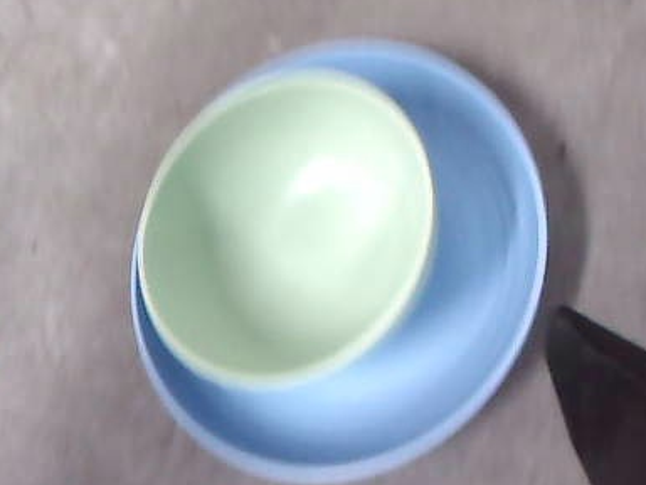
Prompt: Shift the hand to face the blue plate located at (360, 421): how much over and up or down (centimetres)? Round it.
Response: right 4 cm, down 15 cm

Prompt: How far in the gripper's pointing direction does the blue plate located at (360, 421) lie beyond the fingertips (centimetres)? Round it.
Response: 15 cm

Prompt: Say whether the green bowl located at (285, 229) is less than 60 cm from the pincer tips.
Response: yes

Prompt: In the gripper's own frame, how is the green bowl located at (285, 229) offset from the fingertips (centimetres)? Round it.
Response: right 1 cm, down 10 cm, forward 23 cm

